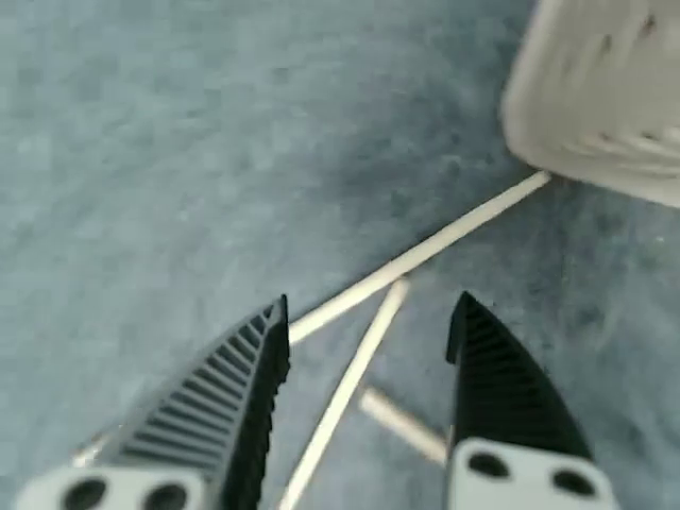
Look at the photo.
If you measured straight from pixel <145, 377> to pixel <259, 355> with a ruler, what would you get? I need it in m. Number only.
0.088

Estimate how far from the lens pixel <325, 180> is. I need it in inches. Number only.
6.4

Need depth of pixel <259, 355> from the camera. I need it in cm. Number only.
10.4

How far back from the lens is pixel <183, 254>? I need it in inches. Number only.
6.5

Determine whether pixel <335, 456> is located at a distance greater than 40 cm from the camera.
no

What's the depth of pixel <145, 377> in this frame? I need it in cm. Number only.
17.1

